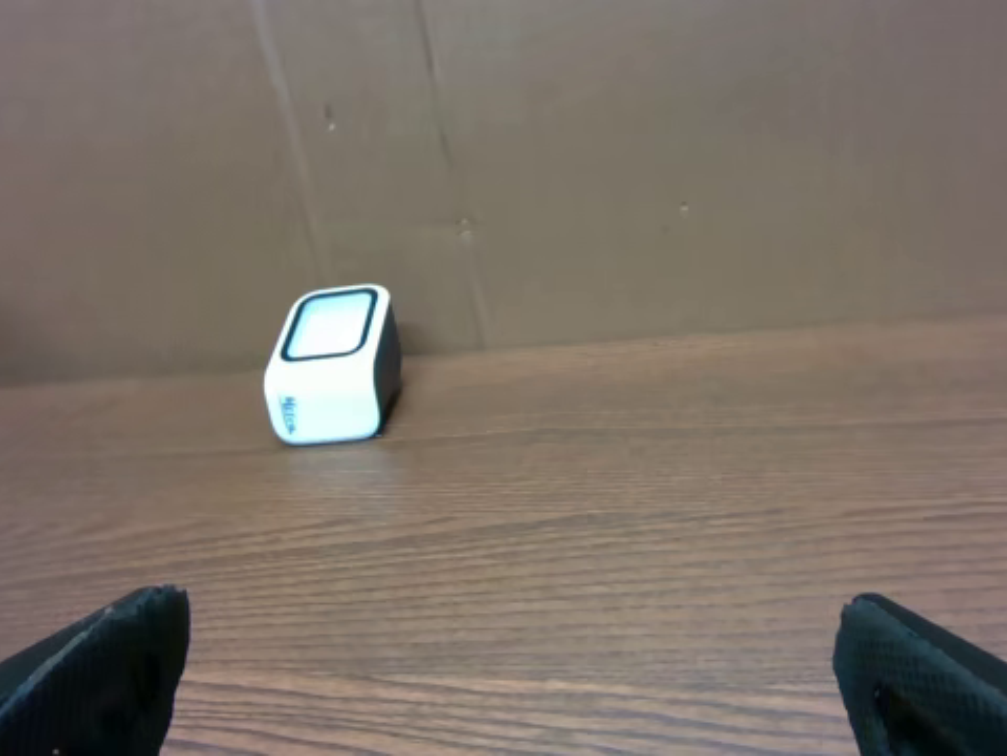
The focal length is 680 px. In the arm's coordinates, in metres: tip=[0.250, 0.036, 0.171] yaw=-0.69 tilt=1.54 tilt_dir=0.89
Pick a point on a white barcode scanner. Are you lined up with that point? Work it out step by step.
White barcode scanner: pixel (332, 376)
Where the gripper would land if lowered vertically: below the image
Offset right in the image ≈ -0.160 m
Offset up in the image ≈ 0.384 m
Image right, in the arm's axes = (cos(yaw), sin(yaw)) = (cos(-0.69), sin(-0.69)) = (0.771, -0.637)
Image up, in the arm's axes = (-sin(yaw), cos(yaw)) = (0.637, 0.771)
Move = offset right · image right + offset up · image up = -0.160 · (0.771, -0.637) + 0.384 · (0.637, 0.771) = (0.121, 0.398) m
Goal = tip + move = (0.250, 0.036) + (0.121, 0.398) = (0.371, 0.434) m
Distance to move = √(0.121² + 0.398²) = 0.416 m
Lined up (within 0.02 m)? 0.416 ≥ 0.02, so no
